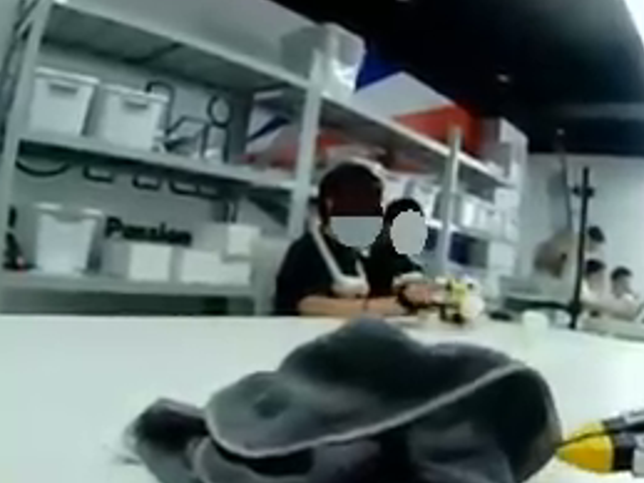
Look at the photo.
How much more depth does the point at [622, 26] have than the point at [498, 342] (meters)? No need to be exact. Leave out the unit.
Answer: 2.1
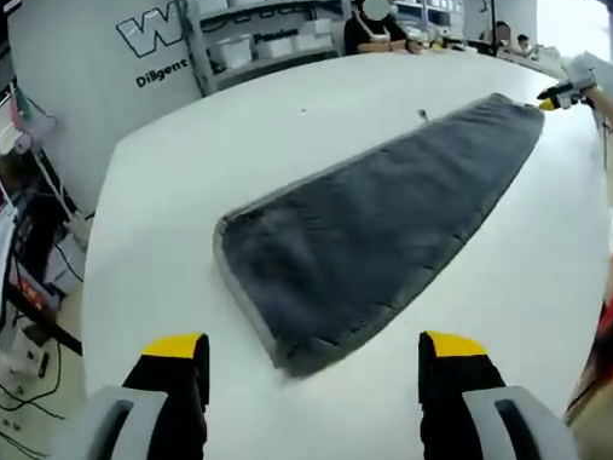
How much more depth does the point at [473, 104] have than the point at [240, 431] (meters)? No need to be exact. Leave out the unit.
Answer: 0.3
